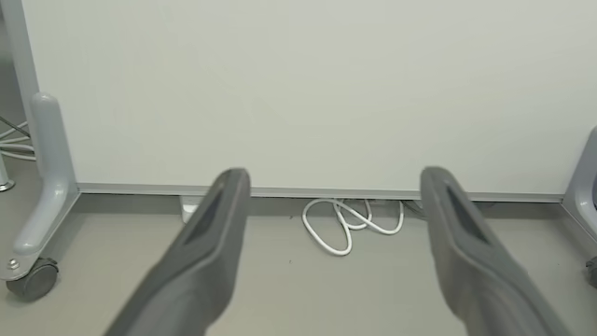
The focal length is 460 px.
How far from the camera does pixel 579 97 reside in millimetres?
735

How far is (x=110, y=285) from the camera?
727 millimetres

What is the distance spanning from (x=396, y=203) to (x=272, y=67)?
40.3 cm

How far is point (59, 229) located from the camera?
0.826 meters

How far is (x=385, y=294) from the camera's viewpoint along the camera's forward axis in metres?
0.729

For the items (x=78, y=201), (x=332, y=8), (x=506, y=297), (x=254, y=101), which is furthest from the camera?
(x=78, y=201)

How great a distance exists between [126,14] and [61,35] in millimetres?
102

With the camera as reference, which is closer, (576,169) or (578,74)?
(578,74)

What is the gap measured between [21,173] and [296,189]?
0.565m

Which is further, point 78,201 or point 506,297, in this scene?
point 78,201

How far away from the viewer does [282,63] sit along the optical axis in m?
0.697

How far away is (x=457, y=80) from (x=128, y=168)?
1.871ft

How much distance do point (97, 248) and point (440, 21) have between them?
26.12 inches

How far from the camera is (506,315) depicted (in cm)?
6.4

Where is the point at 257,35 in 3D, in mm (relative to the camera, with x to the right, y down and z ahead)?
(-58, -196, 674)

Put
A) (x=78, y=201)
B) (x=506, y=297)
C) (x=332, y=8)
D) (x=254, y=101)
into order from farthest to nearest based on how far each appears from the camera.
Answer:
1. (x=78, y=201)
2. (x=254, y=101)
3. (x=332, y=8)
4. (x=506, y=297)

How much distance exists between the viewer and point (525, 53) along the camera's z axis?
2.264 feet

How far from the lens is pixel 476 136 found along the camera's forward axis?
2.540ft

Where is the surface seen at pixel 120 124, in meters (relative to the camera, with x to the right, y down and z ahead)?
(-0.280, -0.070, 0.753)

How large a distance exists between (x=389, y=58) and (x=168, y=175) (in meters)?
0.423

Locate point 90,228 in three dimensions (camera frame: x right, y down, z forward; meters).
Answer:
(-0.359, 0.104, 0.831)

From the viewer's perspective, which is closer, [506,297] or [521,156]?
[506,297]

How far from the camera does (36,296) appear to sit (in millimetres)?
698
